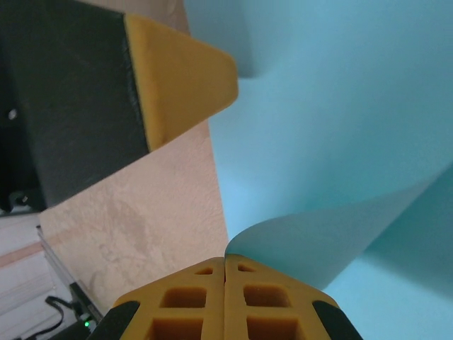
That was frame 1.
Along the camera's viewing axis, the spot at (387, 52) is 73 millimeters out.
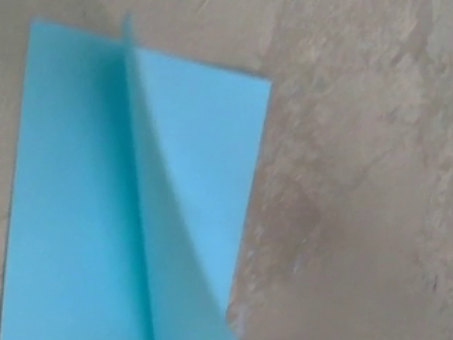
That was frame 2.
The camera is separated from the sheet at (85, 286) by 160 millimeters.
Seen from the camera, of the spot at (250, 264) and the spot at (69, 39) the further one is the spot at (250, 264).
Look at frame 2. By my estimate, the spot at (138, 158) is 165 millimeters from the camera.
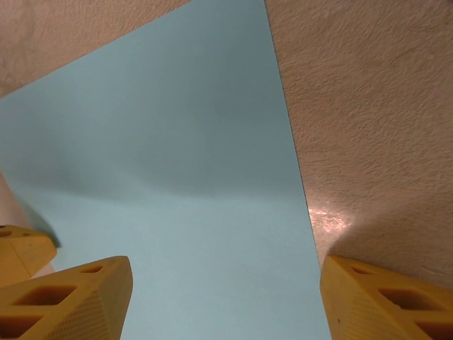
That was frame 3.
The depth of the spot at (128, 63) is 98 millimeters.
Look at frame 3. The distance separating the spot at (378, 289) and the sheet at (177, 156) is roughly 75 millimeters.
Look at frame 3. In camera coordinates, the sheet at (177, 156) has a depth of 104 millimeters.
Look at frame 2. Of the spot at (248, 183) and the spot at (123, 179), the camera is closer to the spot at (123, 179).
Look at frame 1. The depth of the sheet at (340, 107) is 85 millimeters.
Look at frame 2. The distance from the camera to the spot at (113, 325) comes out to 171 millimeters.
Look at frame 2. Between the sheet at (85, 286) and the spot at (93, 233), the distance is 17 millimeters.
